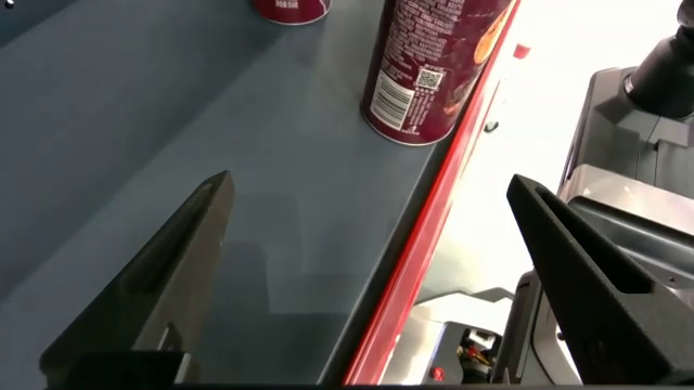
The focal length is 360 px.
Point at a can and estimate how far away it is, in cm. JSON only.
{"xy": [437, 37], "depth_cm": 17.7}
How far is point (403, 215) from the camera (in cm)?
20.4
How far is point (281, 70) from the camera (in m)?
0.253
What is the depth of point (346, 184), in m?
0.210
